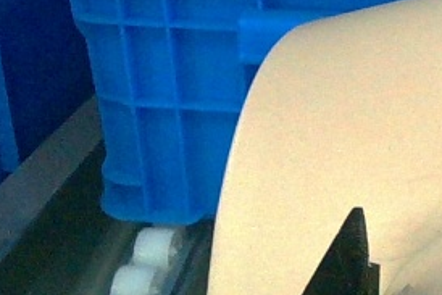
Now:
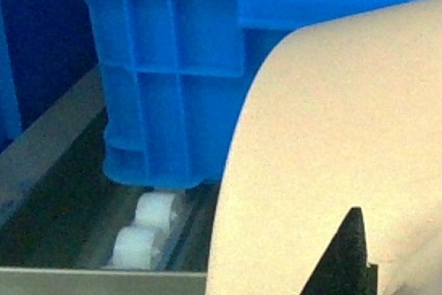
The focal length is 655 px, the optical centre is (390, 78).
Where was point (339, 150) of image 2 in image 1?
moved
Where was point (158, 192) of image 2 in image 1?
[157, 228]
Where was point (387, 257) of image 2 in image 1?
moved
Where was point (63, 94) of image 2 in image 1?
[62, 123]
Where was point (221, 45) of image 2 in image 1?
[222, 80]
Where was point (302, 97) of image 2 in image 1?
moved
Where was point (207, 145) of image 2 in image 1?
[207, 180]
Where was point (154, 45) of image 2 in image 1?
[153, 79]
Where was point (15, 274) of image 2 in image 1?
out of view
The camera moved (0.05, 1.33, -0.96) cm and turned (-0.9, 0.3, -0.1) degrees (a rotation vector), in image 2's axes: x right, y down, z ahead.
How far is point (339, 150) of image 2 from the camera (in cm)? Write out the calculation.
In image 1: it moved, so can't triangulate
Depth ≈ 10.7 cm
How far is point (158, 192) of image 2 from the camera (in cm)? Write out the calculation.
In image 1: (157, 228)
Lens distortion: small
Without the rotation = (157, 228) rotated by (0.9, -0.3, 0.1) degrees = (154, 217)
Parallax in y = 217 - 192 = 25 px
Pixels from centre = 217 - 78 = 139 px
Depth = (focal length · move down - pixels from centre · move ahead) / parallax = (655 · 1.33 - 139 · (-0.96)) / 25 = (871.15 - (-133.44)) / 25 = 1004.59 / 25 = 40.2 cm
